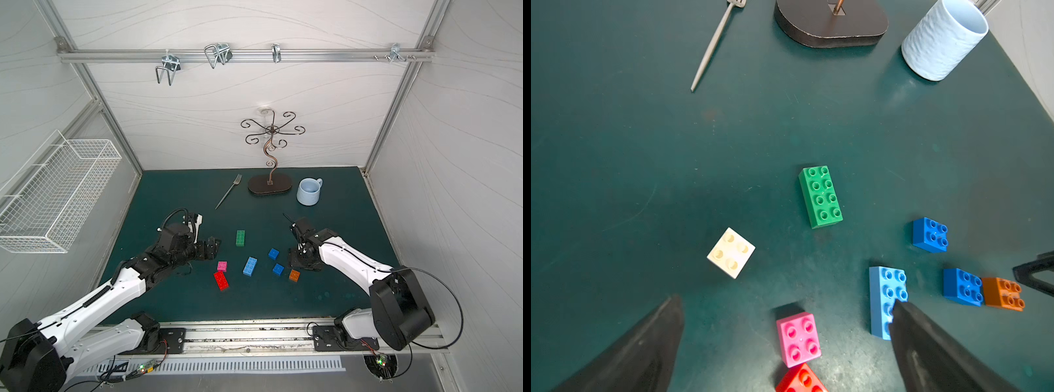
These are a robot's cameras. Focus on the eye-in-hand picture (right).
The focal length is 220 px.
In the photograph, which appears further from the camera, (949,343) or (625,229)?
(625,229)

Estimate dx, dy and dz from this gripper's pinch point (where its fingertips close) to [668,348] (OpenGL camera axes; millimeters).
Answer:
(-47, -8, 10)

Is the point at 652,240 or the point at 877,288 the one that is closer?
the point at 652,240

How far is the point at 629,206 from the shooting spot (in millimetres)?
205

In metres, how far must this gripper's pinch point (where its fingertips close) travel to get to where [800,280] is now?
0.136

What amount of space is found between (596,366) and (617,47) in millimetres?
324

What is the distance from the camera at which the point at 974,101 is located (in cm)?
41.9

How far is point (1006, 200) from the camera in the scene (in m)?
0.351

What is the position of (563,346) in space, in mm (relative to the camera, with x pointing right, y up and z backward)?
(-173, -107, -164)

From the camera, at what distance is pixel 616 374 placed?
0.200 ft

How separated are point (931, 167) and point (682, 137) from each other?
0.342m

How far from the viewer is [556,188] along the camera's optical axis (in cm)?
19.3

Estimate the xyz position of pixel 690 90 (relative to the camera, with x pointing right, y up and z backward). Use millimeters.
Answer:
(-124, 121, -262)

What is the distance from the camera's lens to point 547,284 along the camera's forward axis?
6.78 inches

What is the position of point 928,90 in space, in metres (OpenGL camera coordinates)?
(0.240, 0.176, -0.391)

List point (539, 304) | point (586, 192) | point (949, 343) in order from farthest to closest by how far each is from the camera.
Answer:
point (586, 192) → point (539, 304) → point (949, 343)

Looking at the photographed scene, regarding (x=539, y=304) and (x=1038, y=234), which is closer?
(x=539, y=304)

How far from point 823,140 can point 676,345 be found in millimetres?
254

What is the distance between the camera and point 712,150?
0.807ft

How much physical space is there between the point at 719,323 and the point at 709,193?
0.116 m

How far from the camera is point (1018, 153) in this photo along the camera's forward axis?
40.0 cm

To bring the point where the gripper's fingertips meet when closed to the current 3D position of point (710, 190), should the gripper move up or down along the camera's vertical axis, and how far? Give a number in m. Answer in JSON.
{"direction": "up", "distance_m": 0.055}

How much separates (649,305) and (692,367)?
6.0 centimetres

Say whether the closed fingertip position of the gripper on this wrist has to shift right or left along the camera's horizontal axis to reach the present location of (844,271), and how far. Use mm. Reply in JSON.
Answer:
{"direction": "right", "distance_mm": 59}

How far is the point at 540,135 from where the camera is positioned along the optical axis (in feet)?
0.665

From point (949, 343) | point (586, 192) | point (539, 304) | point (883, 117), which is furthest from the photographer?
point (883, 117)

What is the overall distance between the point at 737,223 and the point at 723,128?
110 mm
